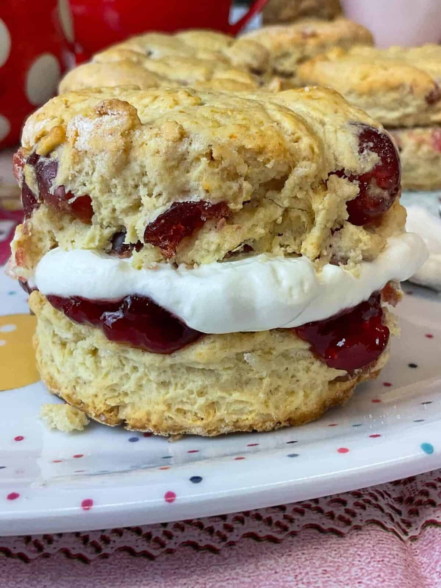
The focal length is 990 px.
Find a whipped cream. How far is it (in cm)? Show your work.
Pixel: (233, 286)
Edges: (36, 286), (425, 259)
Size in pixels = sqrt((425 - 36)^2 + (286 - 259)^2) = 390 px
Real size ≈ 6.6 cm
Distance from the camera = focal length * real size / size in pixels = 990 * 6.6 / 390 = 16.8 cm
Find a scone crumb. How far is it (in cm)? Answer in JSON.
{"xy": [63, 417], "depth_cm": 18.4}
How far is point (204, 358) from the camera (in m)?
0.17
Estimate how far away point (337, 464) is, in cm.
16.1
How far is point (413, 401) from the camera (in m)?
0.19
